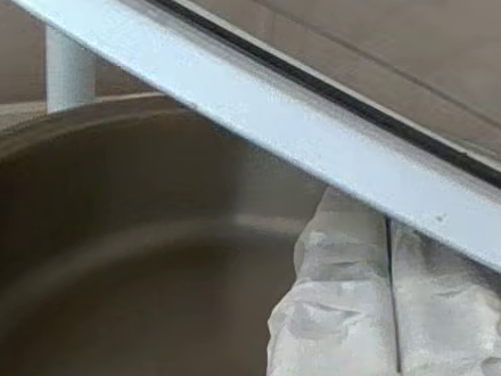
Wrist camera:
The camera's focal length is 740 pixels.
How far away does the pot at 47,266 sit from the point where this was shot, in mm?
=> 365 mm, roughly.
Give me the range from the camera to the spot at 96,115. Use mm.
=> It's 369 mm away.
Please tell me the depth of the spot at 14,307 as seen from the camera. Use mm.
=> Maybe 343 mm.
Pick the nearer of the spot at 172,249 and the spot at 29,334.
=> the spot at 29,334
